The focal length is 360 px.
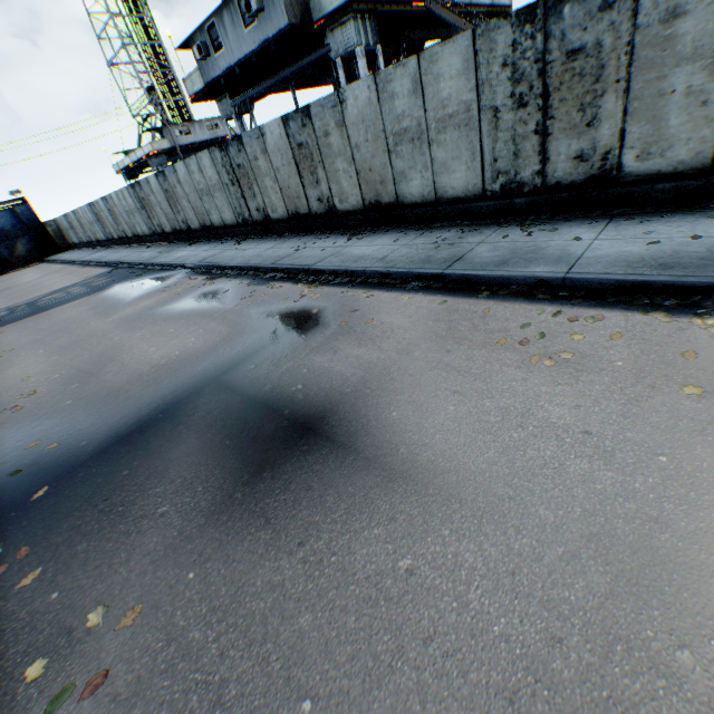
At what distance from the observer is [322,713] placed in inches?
73.9

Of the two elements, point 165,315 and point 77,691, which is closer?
point 77,691

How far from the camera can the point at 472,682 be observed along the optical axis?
1.84 m

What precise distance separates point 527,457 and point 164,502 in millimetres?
3352

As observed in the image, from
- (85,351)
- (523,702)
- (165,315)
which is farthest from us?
(165,315)

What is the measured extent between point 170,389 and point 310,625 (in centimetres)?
429

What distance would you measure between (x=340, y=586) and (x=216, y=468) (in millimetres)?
1915

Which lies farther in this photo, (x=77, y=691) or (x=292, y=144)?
(x=292, y=144)

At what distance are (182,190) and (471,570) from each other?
771 inches

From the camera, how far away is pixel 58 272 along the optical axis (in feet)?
81.2

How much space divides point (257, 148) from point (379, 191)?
5.25 meters

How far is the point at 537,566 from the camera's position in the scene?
2.21m

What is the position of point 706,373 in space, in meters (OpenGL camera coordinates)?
(3.08, -0.14, -3.15)

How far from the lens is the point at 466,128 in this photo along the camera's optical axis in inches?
296

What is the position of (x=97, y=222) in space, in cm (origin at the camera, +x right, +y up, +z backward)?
(-2120, 1099, -2917)

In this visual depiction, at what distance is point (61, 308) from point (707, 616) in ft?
57.3

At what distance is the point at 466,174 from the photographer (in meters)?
8.01

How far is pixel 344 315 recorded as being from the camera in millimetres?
6215

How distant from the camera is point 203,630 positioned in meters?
2.38

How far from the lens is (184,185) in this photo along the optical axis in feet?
54.5

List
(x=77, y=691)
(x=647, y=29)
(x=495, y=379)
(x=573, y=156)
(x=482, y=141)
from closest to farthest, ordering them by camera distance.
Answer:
(x=77, y=691) < (x=495, y=379) < (x=647, y=29) < (x=573, y=156) < (x=482, y=141)

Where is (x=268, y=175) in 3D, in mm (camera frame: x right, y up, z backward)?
(-3082, 6300, -12406)

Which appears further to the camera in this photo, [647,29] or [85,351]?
[85,351]
